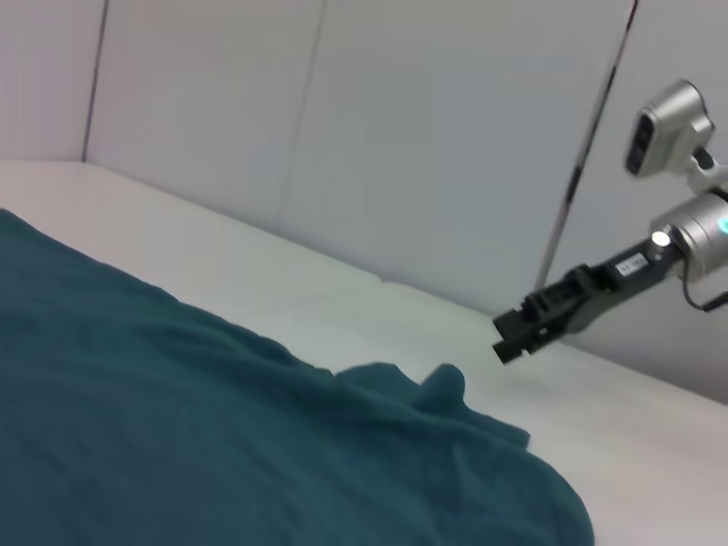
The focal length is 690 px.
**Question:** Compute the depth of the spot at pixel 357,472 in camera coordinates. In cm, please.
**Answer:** Approximately 42.7 cm.

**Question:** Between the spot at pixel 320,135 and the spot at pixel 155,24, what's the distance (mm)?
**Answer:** Approximately 329 mm.

